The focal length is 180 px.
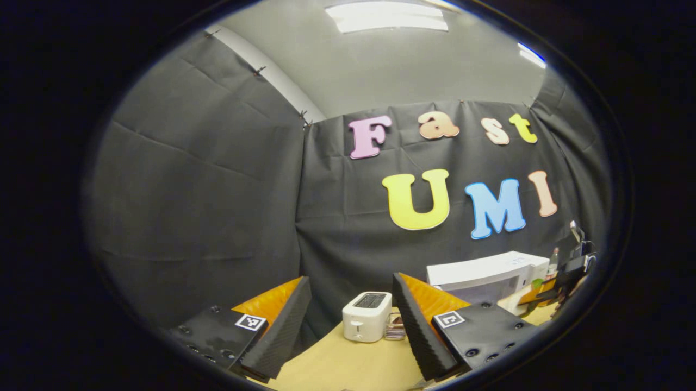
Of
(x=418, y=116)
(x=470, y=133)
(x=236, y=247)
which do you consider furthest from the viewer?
(x=418, y=116)

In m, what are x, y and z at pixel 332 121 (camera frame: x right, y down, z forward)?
(-0.125, -0.691, 1.267)

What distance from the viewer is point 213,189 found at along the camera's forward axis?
1.751 ft

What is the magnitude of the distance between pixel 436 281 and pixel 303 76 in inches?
114.67

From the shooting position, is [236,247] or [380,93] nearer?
[236,247]

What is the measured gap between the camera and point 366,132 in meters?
1.107

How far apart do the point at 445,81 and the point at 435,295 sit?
2.762 m

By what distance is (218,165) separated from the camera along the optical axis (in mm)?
567

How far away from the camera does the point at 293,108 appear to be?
1.145 metres

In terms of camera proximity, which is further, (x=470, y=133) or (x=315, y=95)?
(x=315, y=95)

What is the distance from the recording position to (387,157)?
0.982 meters

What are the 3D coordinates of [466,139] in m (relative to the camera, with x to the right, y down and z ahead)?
(0.725, -0.406, 0.833)

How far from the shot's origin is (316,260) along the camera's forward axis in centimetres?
89.1

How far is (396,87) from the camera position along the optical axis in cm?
200.7

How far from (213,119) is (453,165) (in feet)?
4.047

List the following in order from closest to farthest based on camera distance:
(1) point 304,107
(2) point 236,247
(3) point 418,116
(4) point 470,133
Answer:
(2) point 236,247
(4) point 470,133
(3) point 418,116
(1) point 304,107

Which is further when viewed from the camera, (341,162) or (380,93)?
(380,93)

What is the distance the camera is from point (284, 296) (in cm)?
10.3

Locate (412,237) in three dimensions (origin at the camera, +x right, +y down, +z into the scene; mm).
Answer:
(308, 213, 775)

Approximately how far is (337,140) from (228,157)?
74.7cm

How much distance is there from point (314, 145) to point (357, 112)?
0.468 m

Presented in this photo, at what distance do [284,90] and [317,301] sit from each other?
8.469 feet

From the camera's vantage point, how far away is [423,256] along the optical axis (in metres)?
0.727
